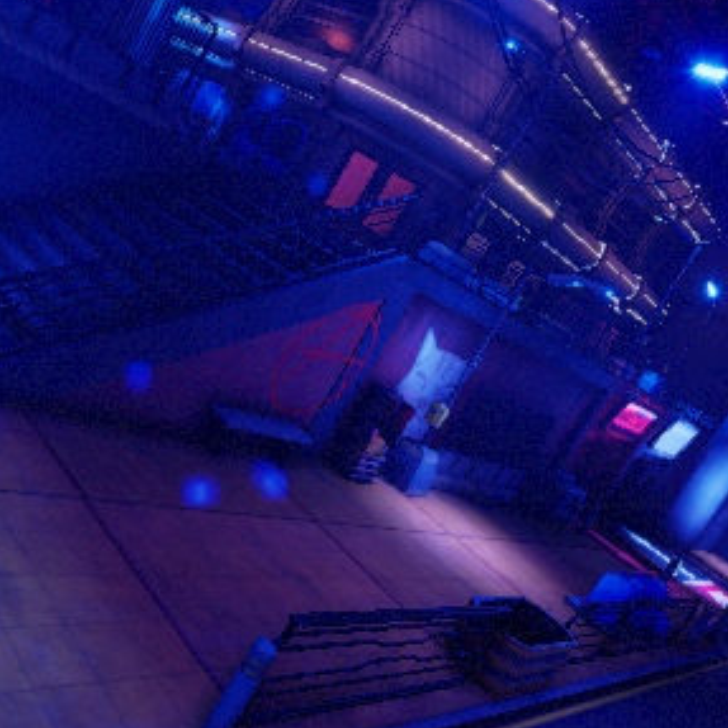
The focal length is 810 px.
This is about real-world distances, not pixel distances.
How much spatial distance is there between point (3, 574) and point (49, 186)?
11308 mm

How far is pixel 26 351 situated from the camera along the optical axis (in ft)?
36.7

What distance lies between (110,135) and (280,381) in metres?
7.01

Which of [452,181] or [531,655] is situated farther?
[452,181]

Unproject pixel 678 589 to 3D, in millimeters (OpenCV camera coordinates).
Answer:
(9596, 6872, 28665)

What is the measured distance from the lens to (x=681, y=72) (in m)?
33.3

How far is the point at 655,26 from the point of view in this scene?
29.7m

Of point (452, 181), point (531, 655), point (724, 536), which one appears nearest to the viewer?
point (531, 655)

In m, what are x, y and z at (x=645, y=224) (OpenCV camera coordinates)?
(12.28, -6.53, 38.31)

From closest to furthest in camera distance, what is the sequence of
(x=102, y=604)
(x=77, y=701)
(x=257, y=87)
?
(x=77, y=701), (x=102, y=604), (x=257, y=87)

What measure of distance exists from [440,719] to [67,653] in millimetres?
5080

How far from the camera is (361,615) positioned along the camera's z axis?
8672mm

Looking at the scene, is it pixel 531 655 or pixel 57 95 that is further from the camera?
pixel 57 95

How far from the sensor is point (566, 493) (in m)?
24.7

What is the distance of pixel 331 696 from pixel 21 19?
43.0 feet

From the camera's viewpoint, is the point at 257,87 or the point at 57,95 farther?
the point at 257,87

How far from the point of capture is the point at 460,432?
21.1 m

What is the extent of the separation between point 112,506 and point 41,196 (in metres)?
9.28

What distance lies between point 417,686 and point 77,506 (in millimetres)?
4769

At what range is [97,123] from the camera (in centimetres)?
1677

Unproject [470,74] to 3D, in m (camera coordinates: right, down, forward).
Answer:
(3.18, -9.11, 25.17)

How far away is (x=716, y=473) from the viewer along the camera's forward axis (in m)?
35.4

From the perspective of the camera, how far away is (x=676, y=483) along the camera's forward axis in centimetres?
3869
